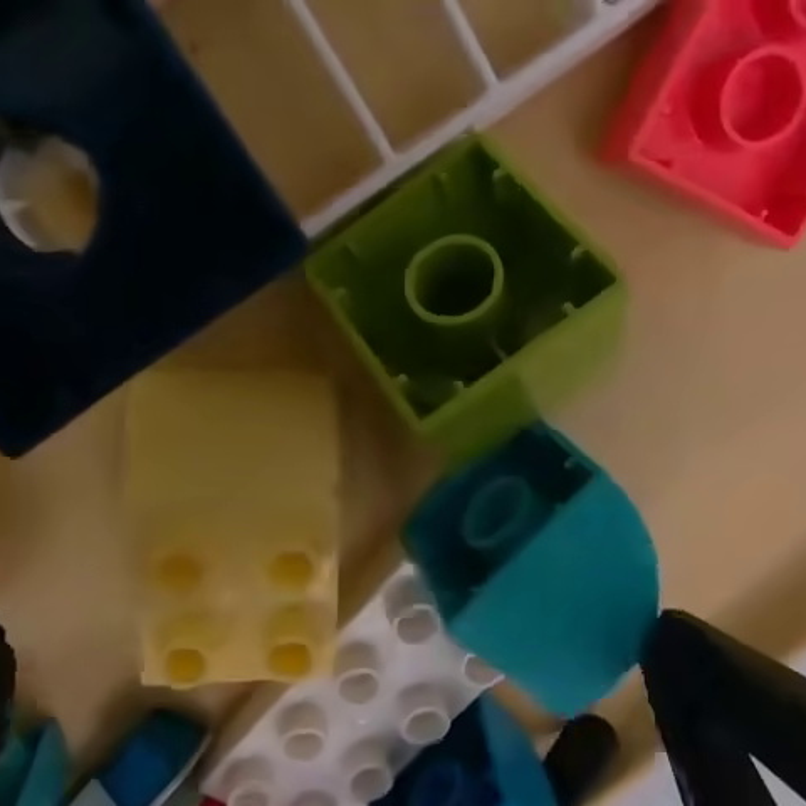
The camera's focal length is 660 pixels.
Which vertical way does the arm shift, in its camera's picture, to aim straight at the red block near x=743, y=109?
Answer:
To be aimed dead at the red block near x=743, y=109, I should move in my camera view up.
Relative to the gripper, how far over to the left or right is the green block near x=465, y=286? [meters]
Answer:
The side offset from the fingertips to the green block near x=465, y=286 works out to 0.020 m to the right.
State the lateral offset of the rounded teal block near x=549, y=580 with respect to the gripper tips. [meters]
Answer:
The lateral shift required before the jaws line up with the rounded teal block near x=549, y=580 is 0.032 m to the right.
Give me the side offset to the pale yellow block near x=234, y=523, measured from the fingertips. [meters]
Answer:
The lateral shift required before the jaws line up with the pale yellow block near x=234, y=523 is 0.013 m to the left.
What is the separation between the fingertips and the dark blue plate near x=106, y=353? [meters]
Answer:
From the end effector fingertips to the dark blue plate near x=106, y=353 it is 0.058 m.
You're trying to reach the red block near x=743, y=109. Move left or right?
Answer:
Compared with the jaws, the red block near x=743, y=109 is off to the right.
